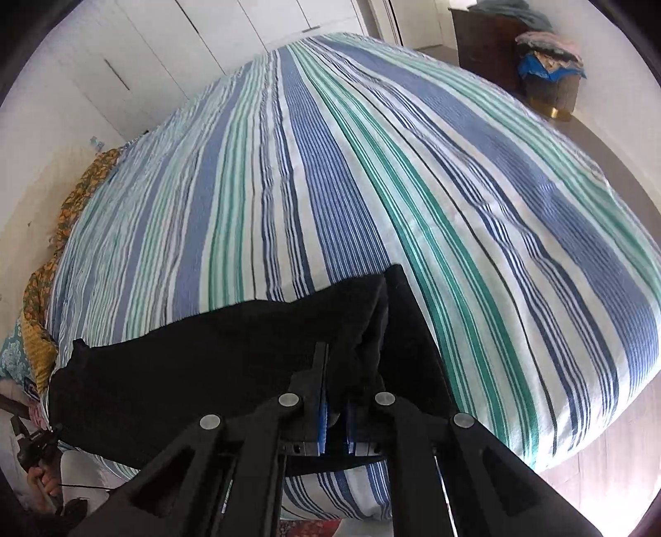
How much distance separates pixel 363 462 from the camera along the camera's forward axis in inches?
4.82

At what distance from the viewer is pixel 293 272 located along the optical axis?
227 mm

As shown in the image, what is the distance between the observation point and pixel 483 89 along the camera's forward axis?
26.8 centimetres

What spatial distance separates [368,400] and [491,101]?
1.370 feet

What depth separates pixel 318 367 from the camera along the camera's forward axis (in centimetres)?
9.5

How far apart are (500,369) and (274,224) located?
24.6 cm

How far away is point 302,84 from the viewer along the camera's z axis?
466 millimetres

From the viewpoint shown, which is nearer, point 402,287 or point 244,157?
point 402,287

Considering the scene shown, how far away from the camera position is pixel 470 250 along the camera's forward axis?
0.17 metres

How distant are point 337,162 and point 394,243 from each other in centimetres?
14.0

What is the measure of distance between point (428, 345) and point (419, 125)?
0.27 meters

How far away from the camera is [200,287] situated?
0.26m

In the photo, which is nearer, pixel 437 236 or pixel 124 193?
pixel 437 236

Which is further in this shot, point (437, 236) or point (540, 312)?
point (437, 236)

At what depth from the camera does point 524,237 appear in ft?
0.53

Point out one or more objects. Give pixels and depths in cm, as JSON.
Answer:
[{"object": "pants", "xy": [256, 359], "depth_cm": 17.6}]

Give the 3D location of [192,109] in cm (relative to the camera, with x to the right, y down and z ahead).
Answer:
(-66.3, -81.4, 84.2)

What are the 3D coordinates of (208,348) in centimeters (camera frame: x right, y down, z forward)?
(-10.9, 5.6, 19.5)
